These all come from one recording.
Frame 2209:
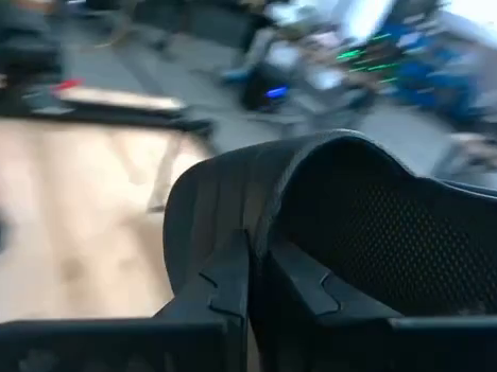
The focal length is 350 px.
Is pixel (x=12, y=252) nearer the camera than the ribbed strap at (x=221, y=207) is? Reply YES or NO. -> NO
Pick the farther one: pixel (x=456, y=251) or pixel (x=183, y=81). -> Pixel (x=183, y=81)
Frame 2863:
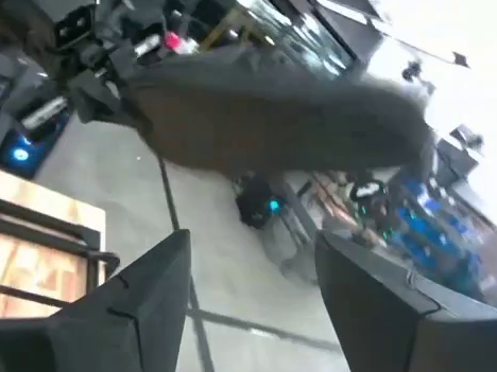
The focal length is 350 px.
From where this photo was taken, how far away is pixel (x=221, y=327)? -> Approx. 2.3 m
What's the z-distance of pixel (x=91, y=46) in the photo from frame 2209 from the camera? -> Approx. 4.0 m
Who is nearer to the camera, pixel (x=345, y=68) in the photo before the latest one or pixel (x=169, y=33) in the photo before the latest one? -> Pixel (x=345, y=68) in the photo before the latest one
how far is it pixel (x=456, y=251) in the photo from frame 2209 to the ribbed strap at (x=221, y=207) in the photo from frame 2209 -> Approx. 0.1 m
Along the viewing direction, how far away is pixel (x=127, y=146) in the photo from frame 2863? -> Approx. 3.3 m
